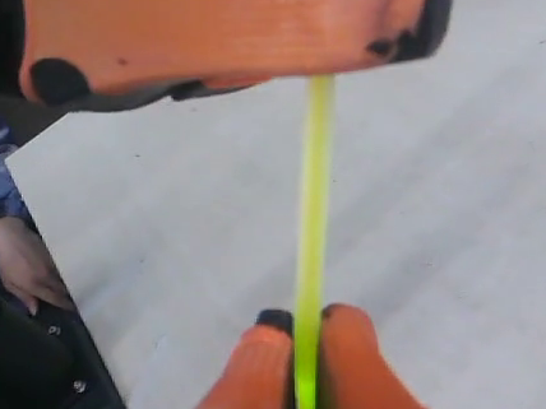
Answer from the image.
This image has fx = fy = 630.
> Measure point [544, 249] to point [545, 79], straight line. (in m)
0.176 m
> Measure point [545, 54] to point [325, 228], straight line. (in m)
0.246 m
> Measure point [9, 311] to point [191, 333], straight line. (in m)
0.139 m
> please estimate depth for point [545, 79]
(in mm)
515 mm
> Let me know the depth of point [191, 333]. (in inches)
20.1 in
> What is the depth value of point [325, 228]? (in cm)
51.8 cm
